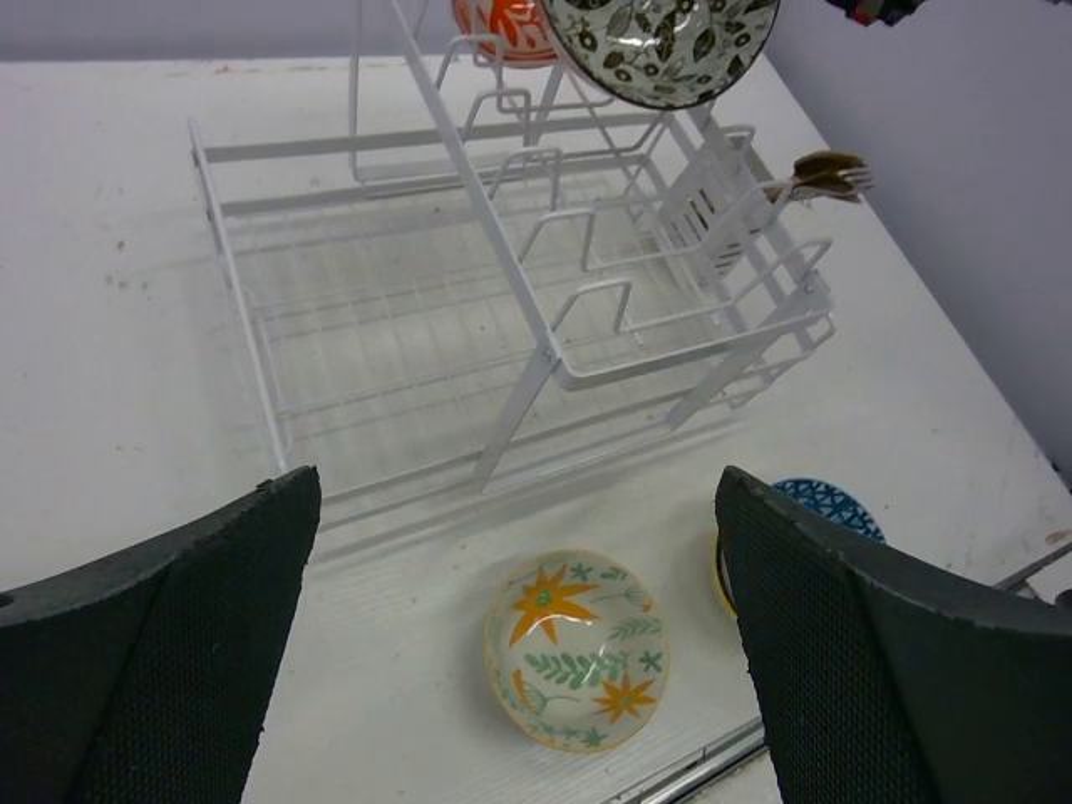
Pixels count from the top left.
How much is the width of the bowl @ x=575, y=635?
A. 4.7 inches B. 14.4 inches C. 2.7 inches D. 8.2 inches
A. 4.7 inches
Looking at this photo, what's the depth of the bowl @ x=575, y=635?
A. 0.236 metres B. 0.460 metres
B. 0.460 metres
